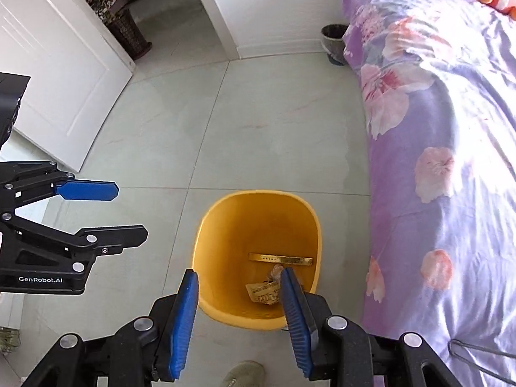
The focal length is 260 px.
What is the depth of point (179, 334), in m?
0.080
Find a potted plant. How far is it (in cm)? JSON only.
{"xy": [133, 42], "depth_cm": 150.7}
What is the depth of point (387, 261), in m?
0.283
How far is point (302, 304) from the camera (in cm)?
8.9
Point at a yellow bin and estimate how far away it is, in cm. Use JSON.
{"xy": [257, 222], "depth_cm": 52.9}
